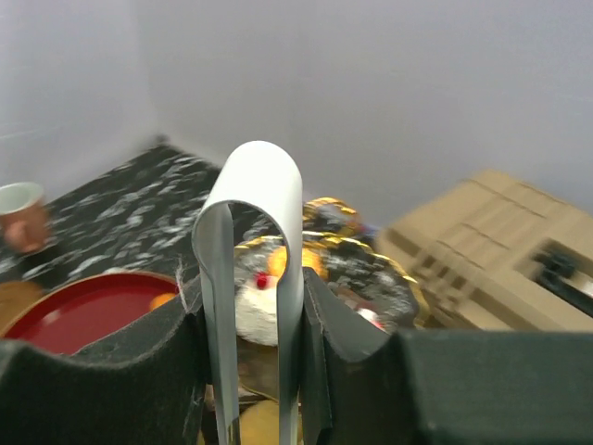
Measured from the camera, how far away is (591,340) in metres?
0.035

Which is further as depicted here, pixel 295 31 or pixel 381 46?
pixel 295 31

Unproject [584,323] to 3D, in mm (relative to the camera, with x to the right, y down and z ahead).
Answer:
(250, 88, 356)

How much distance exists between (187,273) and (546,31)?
1.955 ft

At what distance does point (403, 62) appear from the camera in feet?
1.973

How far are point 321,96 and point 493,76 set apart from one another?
0.273m

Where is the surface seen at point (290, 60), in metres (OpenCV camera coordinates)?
(-0.011, -0.283, 0.704)

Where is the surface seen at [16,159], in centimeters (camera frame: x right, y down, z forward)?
(-53.8, -12.0, 74.4)

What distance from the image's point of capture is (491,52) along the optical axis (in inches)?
20.96

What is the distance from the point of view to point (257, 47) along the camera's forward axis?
0.727m

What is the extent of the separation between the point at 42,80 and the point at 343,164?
1.918ft

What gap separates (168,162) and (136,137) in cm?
13.2

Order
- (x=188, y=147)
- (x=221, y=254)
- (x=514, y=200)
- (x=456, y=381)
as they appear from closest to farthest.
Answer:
(x=456, y=381) < (x=221, y=254) < (x=514, y=200) < (x=188, y=147)

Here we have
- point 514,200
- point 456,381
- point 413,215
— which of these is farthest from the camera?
point 514,200

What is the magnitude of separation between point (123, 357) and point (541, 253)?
0.467m

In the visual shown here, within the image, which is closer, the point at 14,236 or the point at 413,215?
the point at 413,215

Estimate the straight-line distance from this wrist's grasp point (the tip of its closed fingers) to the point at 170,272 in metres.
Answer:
0.553

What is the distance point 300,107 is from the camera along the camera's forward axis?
2.433 ft

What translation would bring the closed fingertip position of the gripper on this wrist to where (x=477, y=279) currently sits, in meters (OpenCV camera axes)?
(0.190, 0.036, 0.247)

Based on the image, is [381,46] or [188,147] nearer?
[381,46]

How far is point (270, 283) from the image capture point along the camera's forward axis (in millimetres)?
297

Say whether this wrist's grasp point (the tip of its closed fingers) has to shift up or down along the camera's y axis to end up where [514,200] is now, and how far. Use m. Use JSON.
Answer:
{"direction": "up", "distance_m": 0.045}

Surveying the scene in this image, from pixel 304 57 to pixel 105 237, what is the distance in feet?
1.558

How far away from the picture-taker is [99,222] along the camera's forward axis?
0.744 metres

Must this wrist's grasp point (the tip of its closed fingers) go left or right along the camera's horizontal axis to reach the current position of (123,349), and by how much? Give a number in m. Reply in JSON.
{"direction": "left", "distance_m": 0.017}

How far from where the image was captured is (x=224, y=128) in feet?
2.866

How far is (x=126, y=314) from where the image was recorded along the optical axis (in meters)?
0.585
